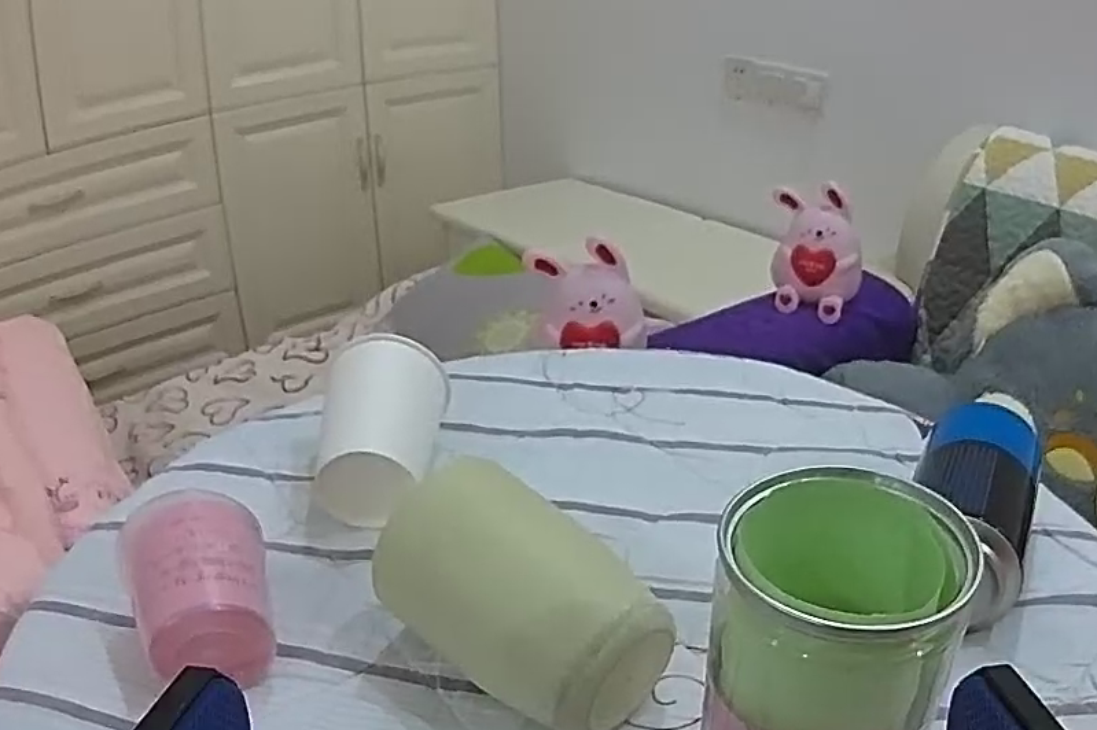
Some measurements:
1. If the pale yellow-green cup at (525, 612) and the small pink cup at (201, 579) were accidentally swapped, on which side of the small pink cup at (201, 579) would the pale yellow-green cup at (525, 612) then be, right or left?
left
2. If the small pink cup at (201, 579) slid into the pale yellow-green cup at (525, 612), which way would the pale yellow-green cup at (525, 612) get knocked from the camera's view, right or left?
right
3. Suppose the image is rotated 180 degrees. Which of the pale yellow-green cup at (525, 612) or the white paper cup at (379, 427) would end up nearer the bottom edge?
the white paper cup
